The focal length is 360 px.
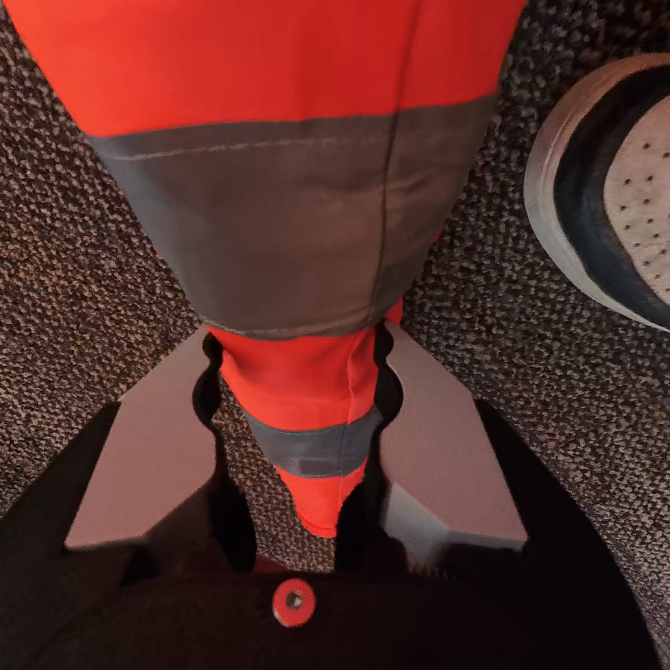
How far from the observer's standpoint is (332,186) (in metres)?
0.072

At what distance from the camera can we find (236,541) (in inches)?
10.83

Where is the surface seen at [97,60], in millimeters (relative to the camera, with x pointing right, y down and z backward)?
(-37, -42, -55)

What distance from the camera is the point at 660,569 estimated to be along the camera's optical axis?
36.9 centimetres

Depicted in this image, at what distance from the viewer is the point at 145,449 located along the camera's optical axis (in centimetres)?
7.2

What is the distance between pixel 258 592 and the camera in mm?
48

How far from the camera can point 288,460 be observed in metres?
0.159

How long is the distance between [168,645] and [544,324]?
0.867 feet

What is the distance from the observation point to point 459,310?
0.799 ft

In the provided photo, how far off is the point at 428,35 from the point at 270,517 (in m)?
0.352

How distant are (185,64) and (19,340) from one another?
0.276 m

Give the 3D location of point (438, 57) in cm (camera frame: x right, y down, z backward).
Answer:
(1.7, -4.6, -6.5)

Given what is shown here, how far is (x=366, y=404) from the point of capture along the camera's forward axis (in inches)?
5.37

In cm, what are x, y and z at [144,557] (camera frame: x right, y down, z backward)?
(-3.2, 3.8, -5.6)

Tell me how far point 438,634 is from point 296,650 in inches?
0.73

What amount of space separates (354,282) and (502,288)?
7.06 inches

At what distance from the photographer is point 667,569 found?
1.213 feet
